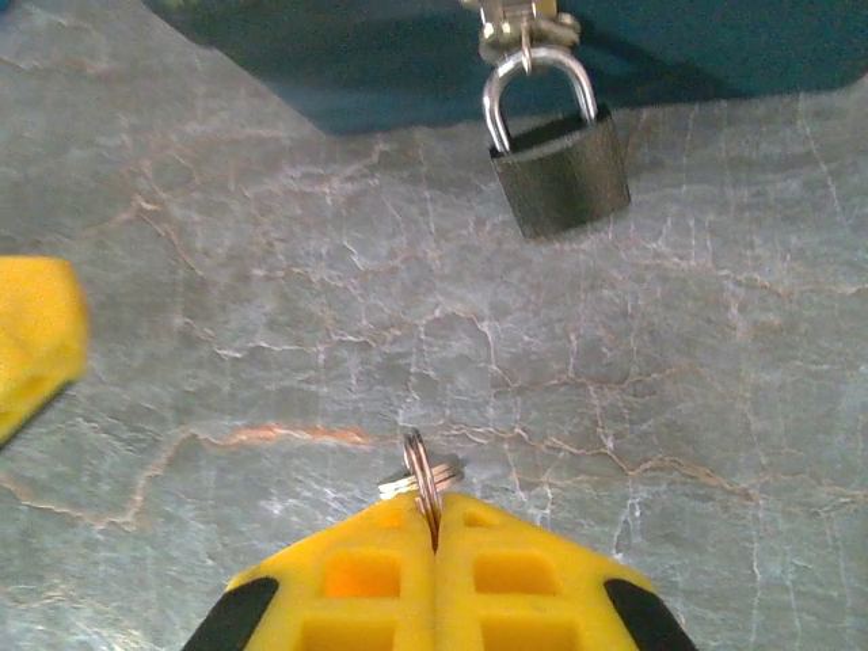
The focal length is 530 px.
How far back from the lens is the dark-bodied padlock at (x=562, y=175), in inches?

approx. 5.4 in

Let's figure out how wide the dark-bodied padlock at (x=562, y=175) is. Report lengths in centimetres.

approx. 3.0 cm

